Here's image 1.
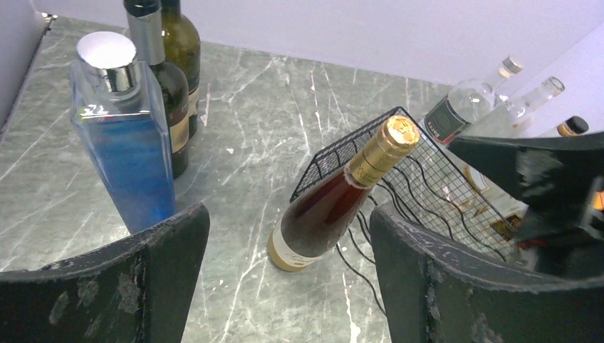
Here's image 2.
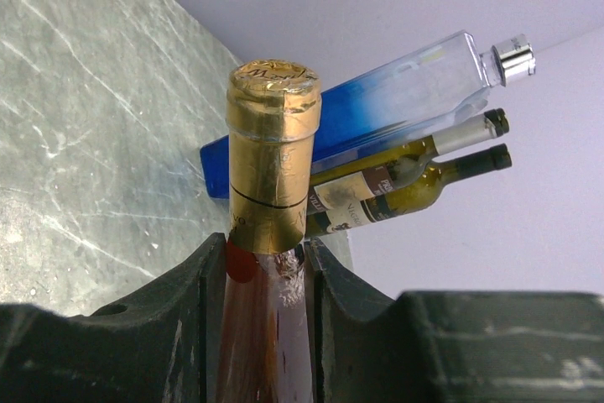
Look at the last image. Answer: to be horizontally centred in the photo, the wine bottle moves left.
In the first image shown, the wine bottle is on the left.
